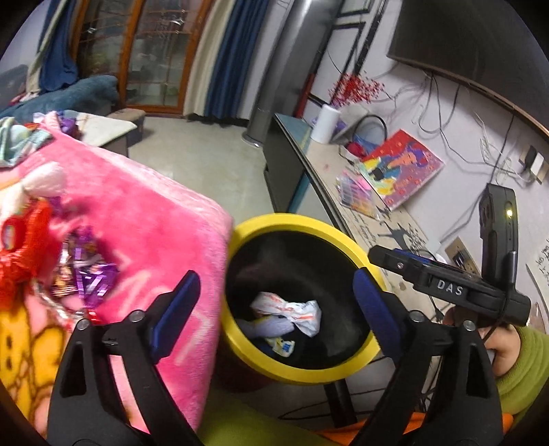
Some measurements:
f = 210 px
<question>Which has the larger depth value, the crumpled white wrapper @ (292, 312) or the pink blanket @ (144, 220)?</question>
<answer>My answer is the crumpled white wrapper.</answer>
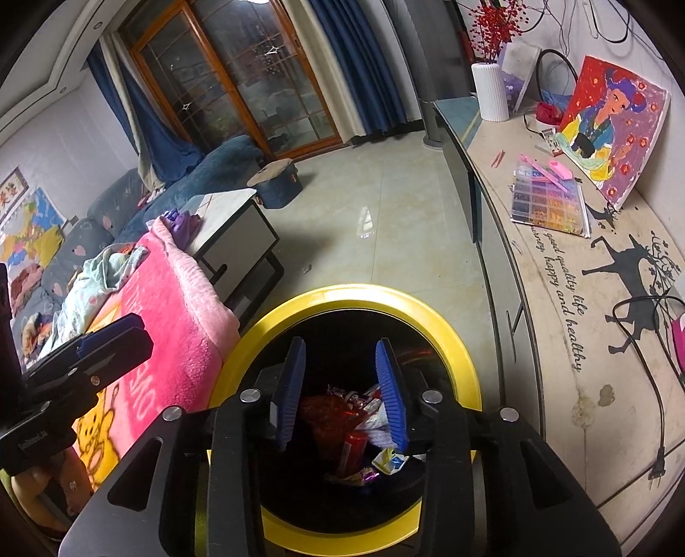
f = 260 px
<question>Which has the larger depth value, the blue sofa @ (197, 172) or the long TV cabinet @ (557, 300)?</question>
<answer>My answer is the blue sofa.</answer>
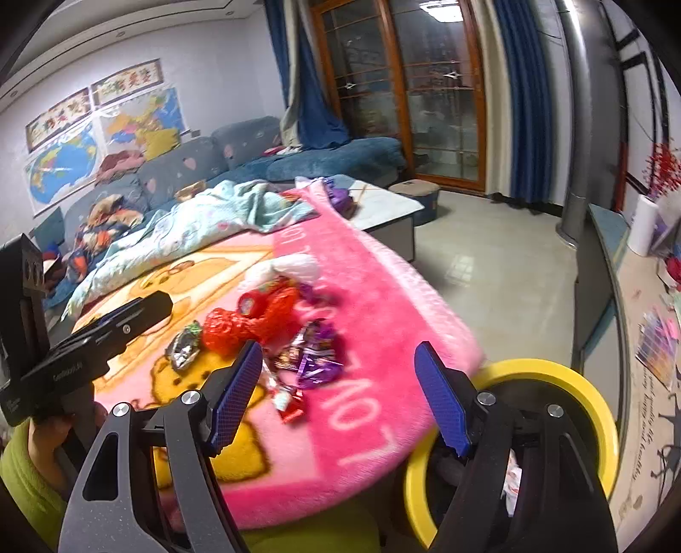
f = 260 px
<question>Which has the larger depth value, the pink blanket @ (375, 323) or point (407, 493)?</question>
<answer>My answer is the pink blanket @ (375, 323).</answer>
